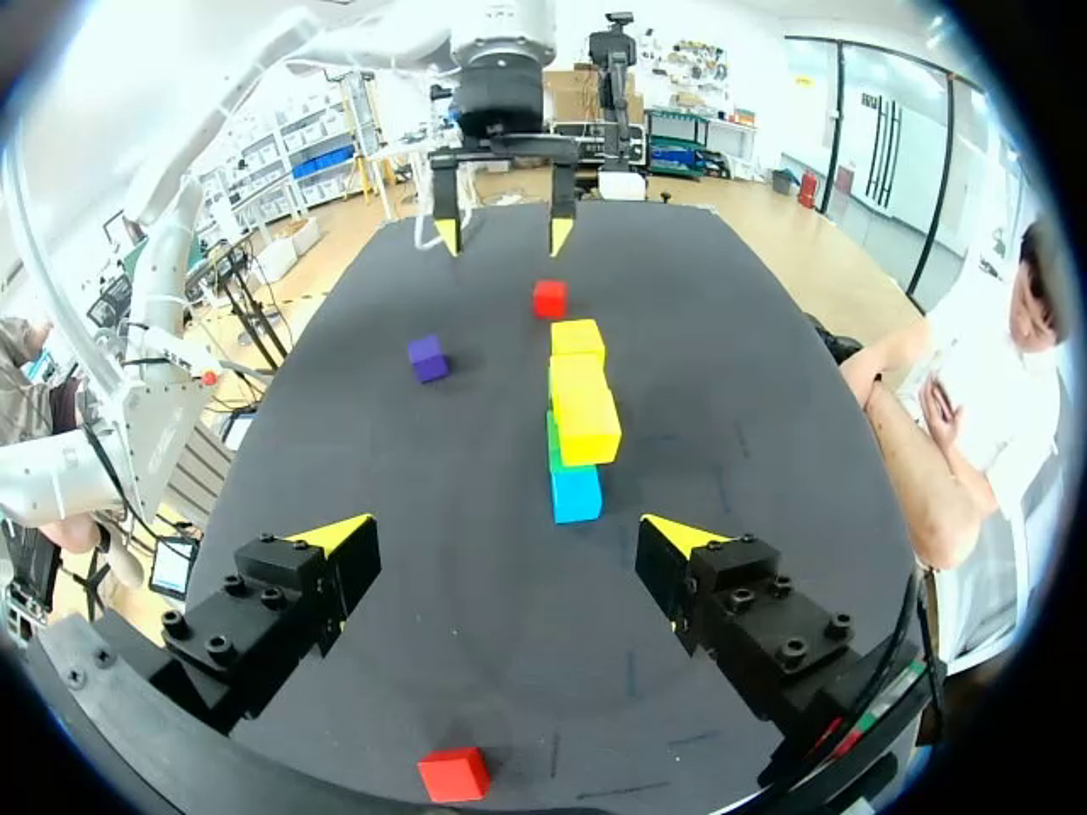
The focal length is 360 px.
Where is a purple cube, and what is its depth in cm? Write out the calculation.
Position in the image: (425, 352)
Edge pixels: (420, 340), (436, 378)
Size in pixels = √((436 - 420)² + (378 - 340)²) = 41 px
True size ≈ 3.9 cm
Depth = focal length × true size / size in pixels = 360 × 3.9 / 41 = 34.2 cm
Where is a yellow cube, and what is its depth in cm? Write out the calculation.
Position in the image: (571, 335)
Edge pixels: (552, 342), (602, 342)
Size in pixels = 602 - 552 = 50 px
True size ≈ 3.1 cm
Depth = focal length × true size / size in pixels = 360 × 3.1 / 50 = 22.3 cm
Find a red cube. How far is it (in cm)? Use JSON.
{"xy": [549, 296], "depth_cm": 36.6}
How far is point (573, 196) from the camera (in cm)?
28.1
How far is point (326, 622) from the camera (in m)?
0.063
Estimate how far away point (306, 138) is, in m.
2.945
